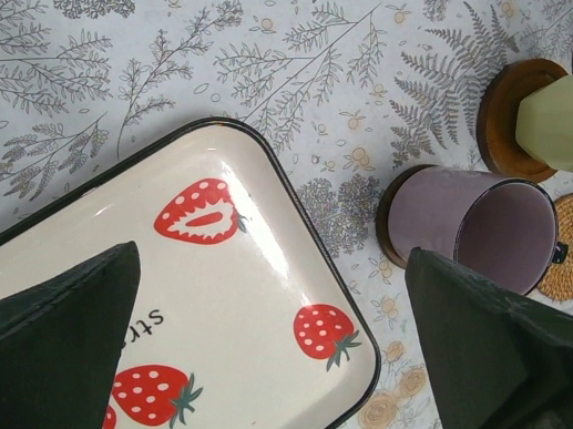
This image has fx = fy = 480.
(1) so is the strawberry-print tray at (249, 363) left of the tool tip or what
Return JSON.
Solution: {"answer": true}
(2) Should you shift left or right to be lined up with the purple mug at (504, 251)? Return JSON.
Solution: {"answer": "right"}
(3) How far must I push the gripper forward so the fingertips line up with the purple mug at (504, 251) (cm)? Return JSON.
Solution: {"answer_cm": 11.8}
